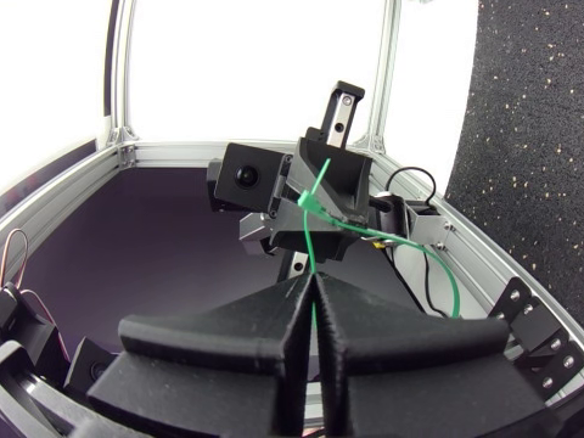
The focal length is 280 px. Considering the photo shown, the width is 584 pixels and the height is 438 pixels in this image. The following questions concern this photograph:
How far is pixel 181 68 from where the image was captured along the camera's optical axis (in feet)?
2.091

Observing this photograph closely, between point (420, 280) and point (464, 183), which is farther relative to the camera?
point (420, 280)

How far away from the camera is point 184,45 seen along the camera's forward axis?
60.7 centimetres

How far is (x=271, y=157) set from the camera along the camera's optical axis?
196 millimetres

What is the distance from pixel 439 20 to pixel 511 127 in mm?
319

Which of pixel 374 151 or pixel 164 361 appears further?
pixel 374 151

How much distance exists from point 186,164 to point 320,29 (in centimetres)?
52.6

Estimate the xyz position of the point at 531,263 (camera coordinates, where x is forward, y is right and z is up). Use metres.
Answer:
(0.251, 0.300, -0.062)

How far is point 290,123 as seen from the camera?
74.6 centimetres

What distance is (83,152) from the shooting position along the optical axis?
527mm

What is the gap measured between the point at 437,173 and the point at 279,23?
21.90 inches

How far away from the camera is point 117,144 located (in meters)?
0.641

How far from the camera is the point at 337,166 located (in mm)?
165

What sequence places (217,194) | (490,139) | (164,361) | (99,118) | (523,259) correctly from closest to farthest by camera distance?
1. (164,361)
2. (217,194)
3. (523,259)
4. (490,139)
5. (99,118)

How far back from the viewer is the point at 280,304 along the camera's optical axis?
0.220 feet

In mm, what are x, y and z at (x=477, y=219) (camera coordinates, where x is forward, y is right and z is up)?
(362, 288, -4)

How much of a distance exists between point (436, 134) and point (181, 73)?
0.660 metres

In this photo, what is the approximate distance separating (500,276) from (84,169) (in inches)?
31.70

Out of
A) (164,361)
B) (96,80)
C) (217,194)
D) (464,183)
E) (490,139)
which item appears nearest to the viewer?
(164,361)

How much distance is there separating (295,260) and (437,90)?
49.2cm

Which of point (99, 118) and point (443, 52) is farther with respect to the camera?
point (99, 118)

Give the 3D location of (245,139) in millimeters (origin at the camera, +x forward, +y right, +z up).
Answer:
(746, -134, 221)

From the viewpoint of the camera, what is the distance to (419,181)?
53.2cm
